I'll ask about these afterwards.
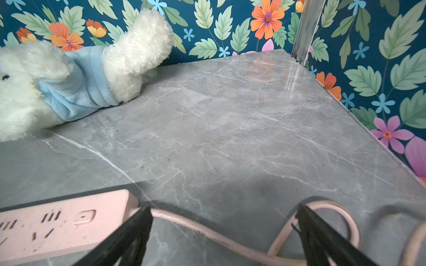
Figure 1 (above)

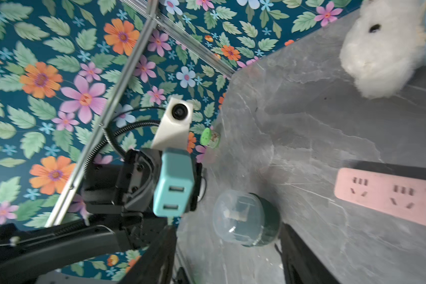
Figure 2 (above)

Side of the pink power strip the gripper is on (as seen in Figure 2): left
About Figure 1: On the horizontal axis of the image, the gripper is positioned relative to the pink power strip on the right.
